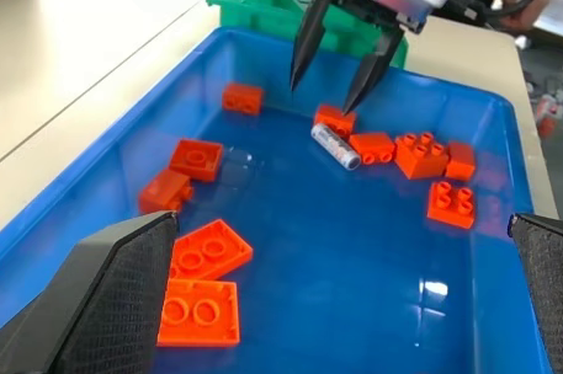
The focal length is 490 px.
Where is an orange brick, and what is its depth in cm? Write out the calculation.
Location: (200, 306)
Edges: (198, 281), (198, 346)
Apparent size = 346 - 281 = 65 px
True size ~ 3.0 cm
Depth = focal length * true size / apparent size = 490 * 3.0 / 65 = 22.6 cm
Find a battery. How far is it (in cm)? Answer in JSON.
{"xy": [323, 134], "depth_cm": 35.3}
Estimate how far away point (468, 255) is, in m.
0.299
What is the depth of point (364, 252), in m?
0.288
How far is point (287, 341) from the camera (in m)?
0.236
